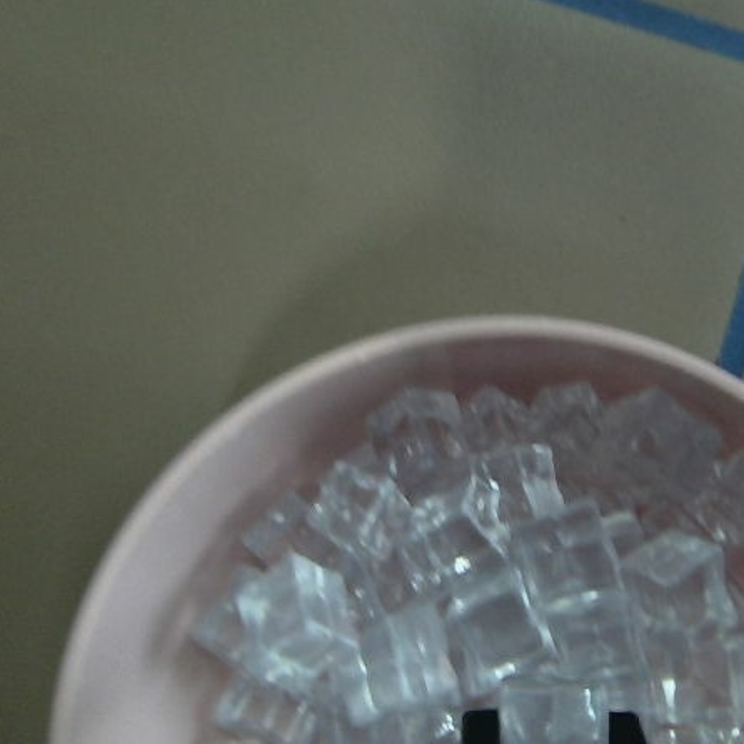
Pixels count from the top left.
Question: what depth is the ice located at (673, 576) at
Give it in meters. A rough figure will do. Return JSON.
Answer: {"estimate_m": 0.21}

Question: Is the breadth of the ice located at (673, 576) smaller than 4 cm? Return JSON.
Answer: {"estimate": true}

